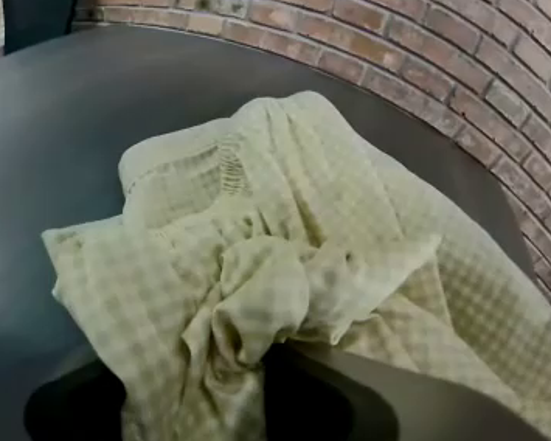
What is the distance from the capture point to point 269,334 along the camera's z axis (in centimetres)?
7.8

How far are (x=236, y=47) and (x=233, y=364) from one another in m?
0.601

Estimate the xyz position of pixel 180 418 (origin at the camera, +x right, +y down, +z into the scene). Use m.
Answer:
(-0.030, 0.074, 0.066)

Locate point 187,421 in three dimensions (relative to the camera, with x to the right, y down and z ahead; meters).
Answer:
(-0.028, 0.075, 0.067)

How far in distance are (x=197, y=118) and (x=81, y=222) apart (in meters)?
0.165

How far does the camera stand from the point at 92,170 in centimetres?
14.5

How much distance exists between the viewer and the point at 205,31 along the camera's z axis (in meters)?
0.488

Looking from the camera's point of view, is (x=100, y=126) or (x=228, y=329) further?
(x=100, y=126)

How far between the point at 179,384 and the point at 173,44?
0.581 metres

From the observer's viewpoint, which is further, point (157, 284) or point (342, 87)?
point (342, 87)

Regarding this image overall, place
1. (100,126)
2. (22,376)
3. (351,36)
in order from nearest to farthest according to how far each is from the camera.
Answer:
1. (22,376)
2. (100,126)
3. (351,36)

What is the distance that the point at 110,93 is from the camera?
8.78 inches

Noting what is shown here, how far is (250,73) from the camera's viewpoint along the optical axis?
14.31 inches

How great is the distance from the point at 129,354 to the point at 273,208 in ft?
0.295

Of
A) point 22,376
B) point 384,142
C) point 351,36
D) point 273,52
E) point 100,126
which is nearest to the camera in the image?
point 22,376

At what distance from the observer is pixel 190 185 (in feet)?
0.386

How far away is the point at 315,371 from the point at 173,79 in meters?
0.361

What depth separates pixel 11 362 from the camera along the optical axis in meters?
0.057

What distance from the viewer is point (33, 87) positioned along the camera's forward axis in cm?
19.6

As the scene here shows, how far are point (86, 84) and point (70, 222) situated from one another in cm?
25.3

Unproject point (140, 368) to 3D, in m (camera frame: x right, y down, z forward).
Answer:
(-0.040, 0.048, 0.059)

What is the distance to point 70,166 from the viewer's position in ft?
0.458

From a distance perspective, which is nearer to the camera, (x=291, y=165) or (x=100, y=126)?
(x=291, y=165)
